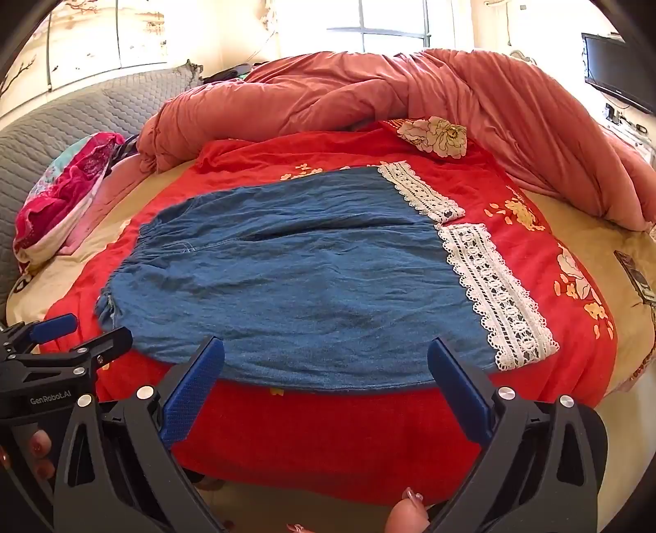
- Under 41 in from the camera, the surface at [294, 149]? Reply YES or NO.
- YES
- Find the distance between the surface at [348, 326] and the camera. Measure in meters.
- 0.195 m
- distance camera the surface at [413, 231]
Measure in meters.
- 0.296 m
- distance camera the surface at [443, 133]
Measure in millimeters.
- 437 mm
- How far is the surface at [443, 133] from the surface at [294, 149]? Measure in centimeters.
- 35.3 cm
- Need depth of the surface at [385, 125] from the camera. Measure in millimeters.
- 520 mm
